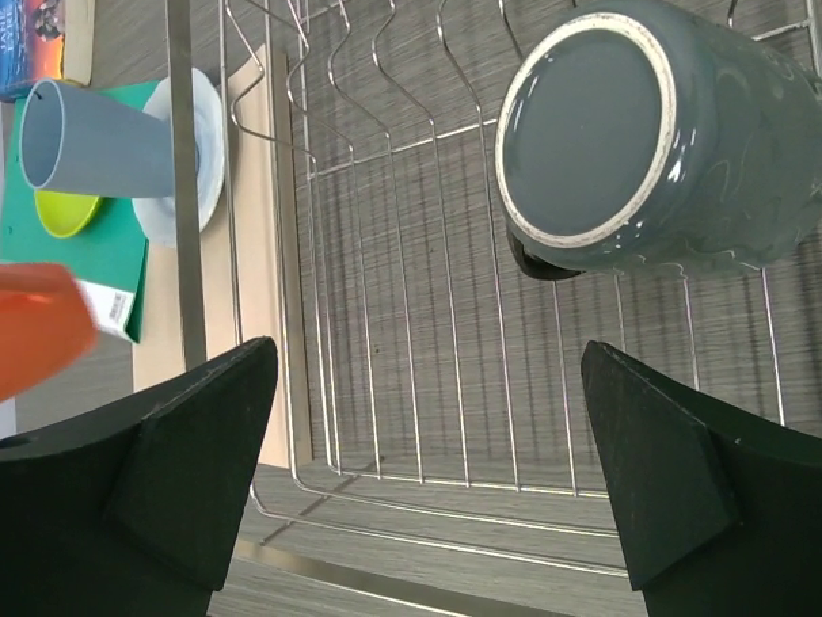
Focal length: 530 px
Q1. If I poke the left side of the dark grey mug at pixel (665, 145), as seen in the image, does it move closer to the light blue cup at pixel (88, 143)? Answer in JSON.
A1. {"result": "no"}

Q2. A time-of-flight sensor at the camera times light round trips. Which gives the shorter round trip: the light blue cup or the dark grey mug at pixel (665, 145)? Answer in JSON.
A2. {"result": "the dark grey mug"}

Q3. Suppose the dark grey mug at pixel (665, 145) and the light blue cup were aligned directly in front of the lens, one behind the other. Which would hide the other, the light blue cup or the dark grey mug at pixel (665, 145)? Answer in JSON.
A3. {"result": "the dark grey mug"}

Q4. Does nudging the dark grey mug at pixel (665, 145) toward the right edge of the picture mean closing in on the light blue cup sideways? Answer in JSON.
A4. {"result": "no"}

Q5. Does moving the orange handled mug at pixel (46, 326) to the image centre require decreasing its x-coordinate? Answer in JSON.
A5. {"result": "no"}

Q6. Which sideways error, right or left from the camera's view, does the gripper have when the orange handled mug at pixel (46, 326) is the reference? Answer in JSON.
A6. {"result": "right"}

